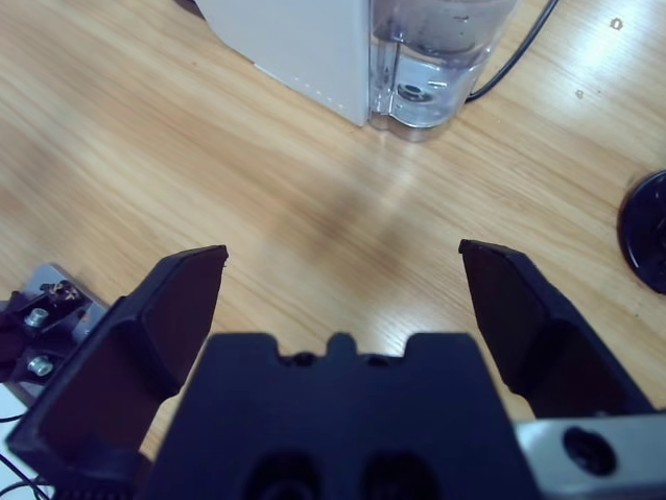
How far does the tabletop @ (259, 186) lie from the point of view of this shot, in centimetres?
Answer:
29.5
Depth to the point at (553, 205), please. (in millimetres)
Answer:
263
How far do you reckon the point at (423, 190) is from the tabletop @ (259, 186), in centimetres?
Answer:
15.1
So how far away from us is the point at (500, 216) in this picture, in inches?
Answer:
10.5
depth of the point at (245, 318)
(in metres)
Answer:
0.279
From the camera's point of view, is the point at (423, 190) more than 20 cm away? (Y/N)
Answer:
Y
